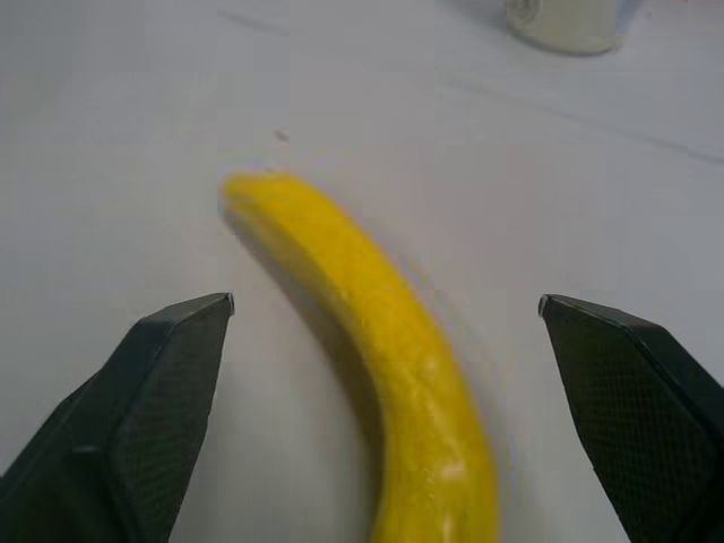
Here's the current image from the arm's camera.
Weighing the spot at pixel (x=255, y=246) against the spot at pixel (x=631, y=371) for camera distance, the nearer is the spot at pixel (x=631, y=371).
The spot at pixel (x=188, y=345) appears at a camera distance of 8 centimetres.
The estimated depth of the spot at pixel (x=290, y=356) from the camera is 14 centimetres.
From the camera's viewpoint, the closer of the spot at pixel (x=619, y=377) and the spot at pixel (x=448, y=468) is the spot at pixel (x=619, y=377).
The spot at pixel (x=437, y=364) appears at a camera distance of 11 centimetres.
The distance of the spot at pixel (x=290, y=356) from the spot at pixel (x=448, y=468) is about 6 centimetres.
